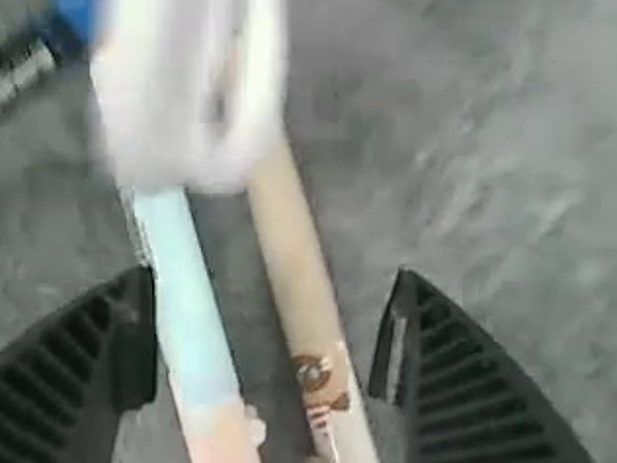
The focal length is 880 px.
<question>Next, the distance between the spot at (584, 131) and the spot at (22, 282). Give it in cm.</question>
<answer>12 centimetres.</answer>
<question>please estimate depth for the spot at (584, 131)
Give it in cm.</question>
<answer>19 centimetres.</answer>
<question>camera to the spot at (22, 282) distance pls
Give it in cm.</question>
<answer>17 centimetres.</answer>
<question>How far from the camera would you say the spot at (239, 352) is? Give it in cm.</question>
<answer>17 centimetres.</answer>
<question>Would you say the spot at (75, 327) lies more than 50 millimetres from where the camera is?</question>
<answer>Yes.</answer>
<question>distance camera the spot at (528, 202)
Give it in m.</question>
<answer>0.19 metres.</answer>
